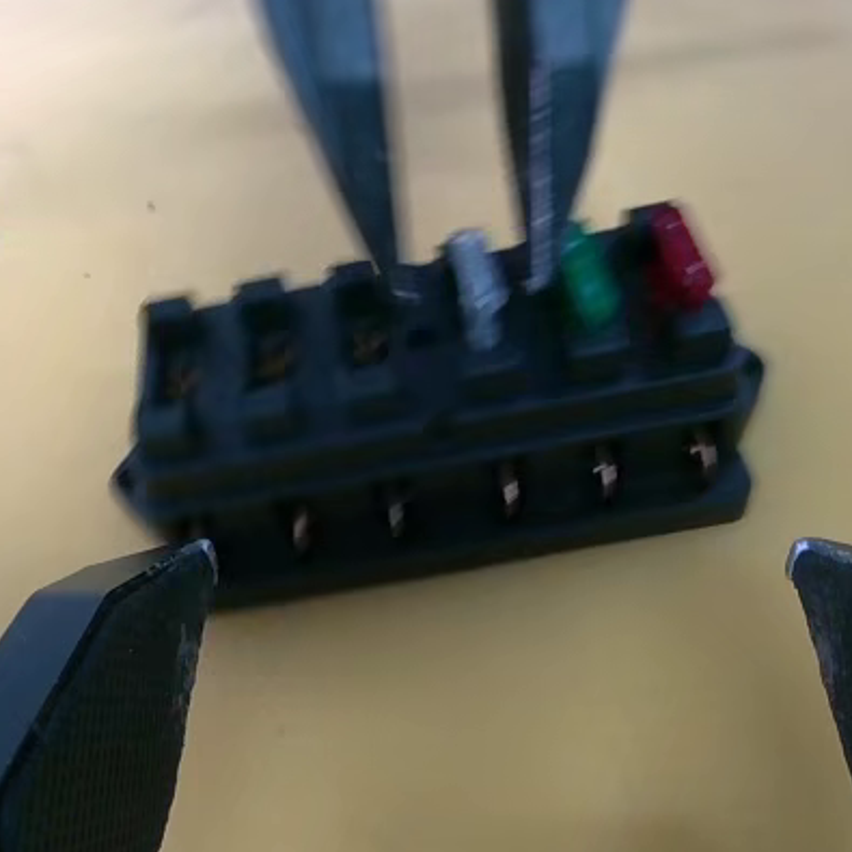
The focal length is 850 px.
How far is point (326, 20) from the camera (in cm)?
10.5
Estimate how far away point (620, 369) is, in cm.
11.7
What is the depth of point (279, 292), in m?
0.132
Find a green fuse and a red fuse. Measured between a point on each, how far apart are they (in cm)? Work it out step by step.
Green fuse: pixel (592, 292), depth ≈ 11.9 cm
Red fuse: pixel (678, 277), depth ≈ 11.8 cm
Gap in the image plane ≈ 1.2 cm
Depth gap = 11.9 - 11.8 = 0.1 cm
Straight-line distance = √(gap in the image plane² + depth gap²) = √(1.2² + 0.1²) = 1.2 cm
